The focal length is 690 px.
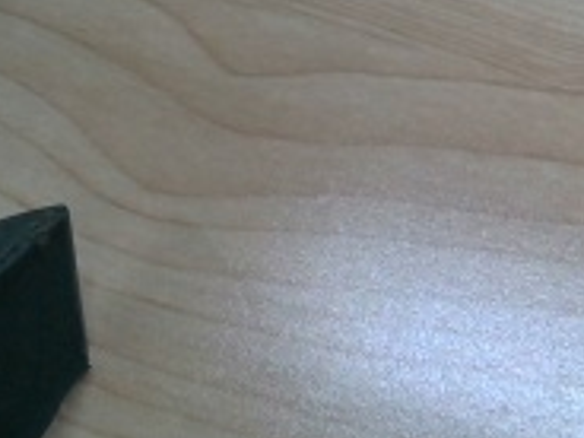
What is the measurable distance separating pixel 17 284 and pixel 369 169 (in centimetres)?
5.6

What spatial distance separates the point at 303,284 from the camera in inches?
4.05

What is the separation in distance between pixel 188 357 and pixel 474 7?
0.254 ft

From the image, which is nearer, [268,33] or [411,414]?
[411,414]

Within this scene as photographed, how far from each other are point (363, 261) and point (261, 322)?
0.68 inches

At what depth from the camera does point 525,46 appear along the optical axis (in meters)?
0.117

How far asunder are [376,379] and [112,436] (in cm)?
3.6

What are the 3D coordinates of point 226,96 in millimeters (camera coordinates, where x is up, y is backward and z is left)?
(21, -117, 11)

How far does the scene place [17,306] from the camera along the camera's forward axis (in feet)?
0.243

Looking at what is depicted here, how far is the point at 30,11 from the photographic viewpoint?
128mm

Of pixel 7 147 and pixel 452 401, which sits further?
pixel 7 147

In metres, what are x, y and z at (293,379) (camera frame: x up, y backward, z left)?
(-0.022, -0.097, 0.000)

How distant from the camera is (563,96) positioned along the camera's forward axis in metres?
0.112

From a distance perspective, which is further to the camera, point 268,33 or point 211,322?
point 268,33

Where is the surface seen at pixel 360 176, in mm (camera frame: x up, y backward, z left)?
(7, -109, -11)

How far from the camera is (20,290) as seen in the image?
0.074 m

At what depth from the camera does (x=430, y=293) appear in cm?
10.1

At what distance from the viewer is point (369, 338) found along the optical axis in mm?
99

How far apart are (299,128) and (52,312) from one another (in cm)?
5.1

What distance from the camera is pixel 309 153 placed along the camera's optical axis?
0.112 metres
